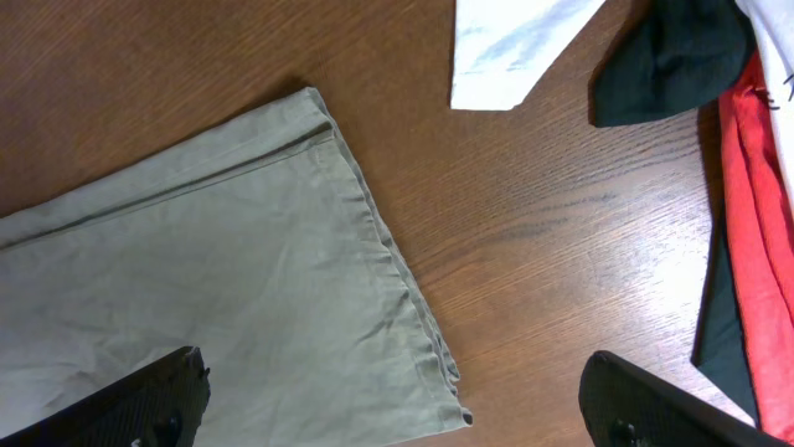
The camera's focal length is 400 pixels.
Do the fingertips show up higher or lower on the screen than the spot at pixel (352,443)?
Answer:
Higher
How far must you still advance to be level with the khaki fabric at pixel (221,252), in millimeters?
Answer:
205 millimeters
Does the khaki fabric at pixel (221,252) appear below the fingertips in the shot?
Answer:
No
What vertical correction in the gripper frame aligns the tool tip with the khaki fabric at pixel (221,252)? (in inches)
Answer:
Down: 3.2 inches
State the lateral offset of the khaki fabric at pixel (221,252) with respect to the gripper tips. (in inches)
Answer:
Left: 5.4 inches
